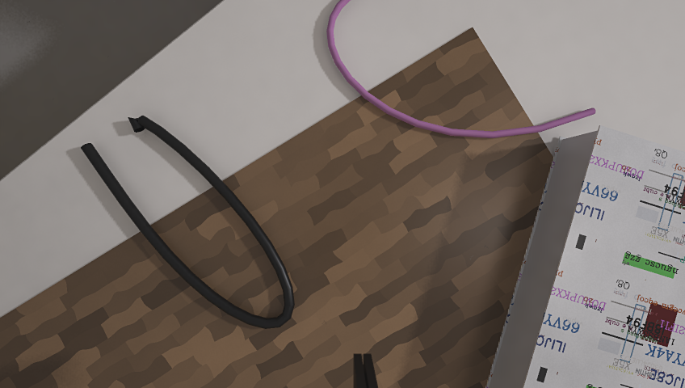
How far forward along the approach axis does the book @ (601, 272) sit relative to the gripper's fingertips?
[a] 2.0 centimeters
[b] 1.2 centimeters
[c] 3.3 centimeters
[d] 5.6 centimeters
[d]
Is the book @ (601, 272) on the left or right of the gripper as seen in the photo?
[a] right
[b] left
[a]
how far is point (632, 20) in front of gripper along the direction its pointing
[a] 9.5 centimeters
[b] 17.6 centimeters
[a]
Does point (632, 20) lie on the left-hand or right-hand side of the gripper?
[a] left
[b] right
[b]
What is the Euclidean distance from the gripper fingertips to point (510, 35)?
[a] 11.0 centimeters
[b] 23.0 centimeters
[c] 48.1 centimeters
[b]
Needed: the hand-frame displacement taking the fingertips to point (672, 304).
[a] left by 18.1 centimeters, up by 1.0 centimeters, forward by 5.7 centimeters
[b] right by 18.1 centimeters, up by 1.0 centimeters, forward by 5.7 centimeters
[b]
